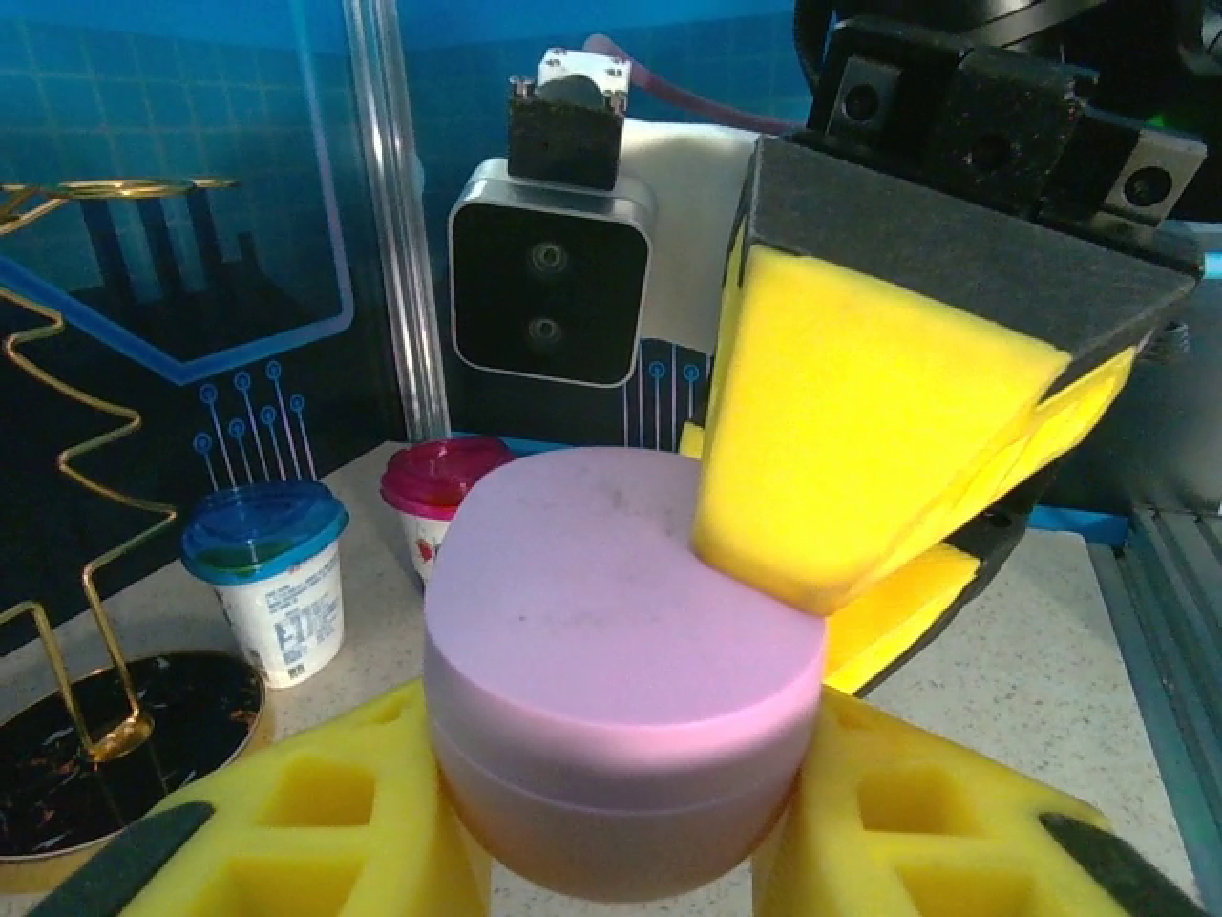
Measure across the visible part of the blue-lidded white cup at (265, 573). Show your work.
True size ≈ 12.2 cm
Edges: (265, 484), (265, 679)
Size in the image = 679 - 484 = 195 px
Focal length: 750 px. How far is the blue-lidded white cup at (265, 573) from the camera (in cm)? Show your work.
Depth = focal length · true size / size in the image = 750 · 12.2 / 195 = 46.9 cm
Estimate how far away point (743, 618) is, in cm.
7.1
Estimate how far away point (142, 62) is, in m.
0.56
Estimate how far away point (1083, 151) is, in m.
0.11
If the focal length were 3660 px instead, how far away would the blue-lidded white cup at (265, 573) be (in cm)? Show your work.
Depth = focal length · true size / size in the image = 3660 · 12.2 / 195 = 229.0 cm
